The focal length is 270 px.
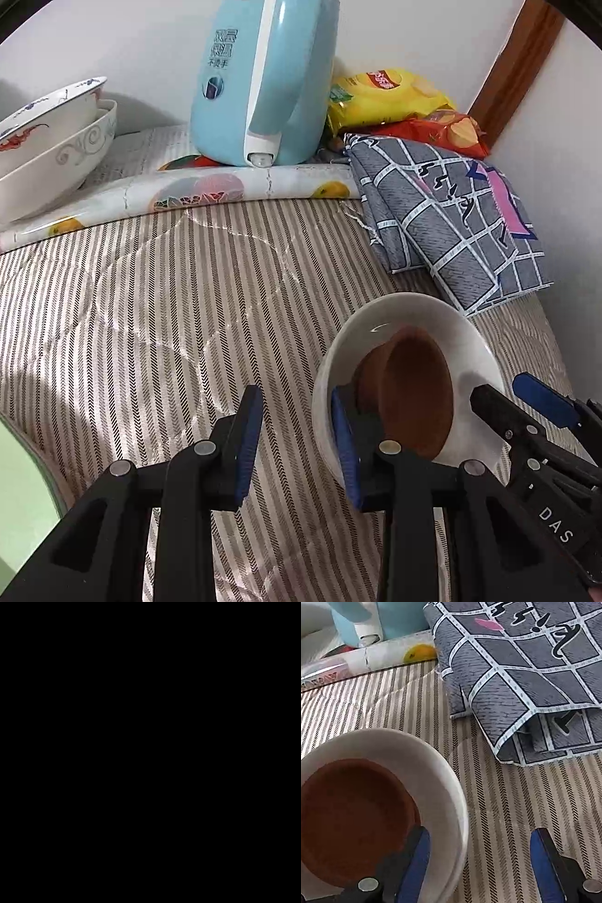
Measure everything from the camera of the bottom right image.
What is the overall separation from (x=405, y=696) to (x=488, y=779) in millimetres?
123

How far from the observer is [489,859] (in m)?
0.162

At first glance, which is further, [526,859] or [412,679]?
[412,679]

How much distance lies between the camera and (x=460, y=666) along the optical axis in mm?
192

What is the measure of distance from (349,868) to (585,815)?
15.4cm

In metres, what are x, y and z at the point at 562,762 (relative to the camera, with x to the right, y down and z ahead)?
(0.084, 0.007, 0.193)

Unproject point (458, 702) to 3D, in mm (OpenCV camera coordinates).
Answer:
(6, -42, 221)

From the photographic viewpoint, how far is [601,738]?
196mm

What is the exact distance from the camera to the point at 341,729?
0.251 meters

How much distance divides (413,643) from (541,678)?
14.9 cm

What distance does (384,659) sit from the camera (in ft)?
0.898

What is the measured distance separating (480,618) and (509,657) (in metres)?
0.062

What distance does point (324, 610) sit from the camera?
396 millimetres

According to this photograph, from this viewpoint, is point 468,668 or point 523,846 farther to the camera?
point 468,668

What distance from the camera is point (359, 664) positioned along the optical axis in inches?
10.81

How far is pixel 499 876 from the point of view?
15.5cm

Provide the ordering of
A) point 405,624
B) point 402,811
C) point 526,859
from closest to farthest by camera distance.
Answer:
1. point 402,811
2. point 526,859
3. point 405,624

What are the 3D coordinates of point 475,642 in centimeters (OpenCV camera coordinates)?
(1.6, -8.2, 18.8)

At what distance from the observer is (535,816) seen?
17.3cm

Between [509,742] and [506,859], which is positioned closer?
[506,859]

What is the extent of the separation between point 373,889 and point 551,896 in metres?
0.057

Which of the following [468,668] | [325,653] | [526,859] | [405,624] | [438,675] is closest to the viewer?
[526,859]

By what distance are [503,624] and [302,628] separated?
40.0 centimetres
